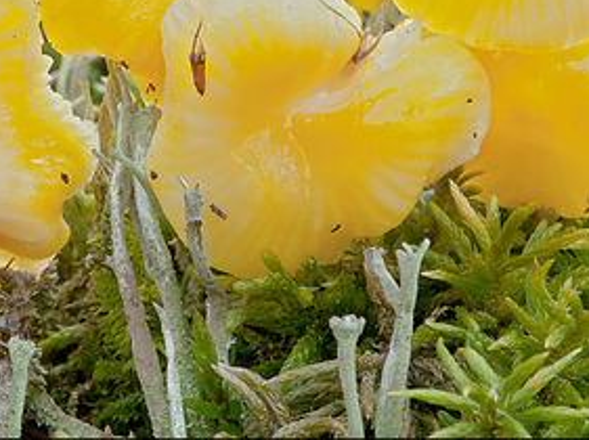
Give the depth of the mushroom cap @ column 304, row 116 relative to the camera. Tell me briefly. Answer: Estimated at 6.0 inches.
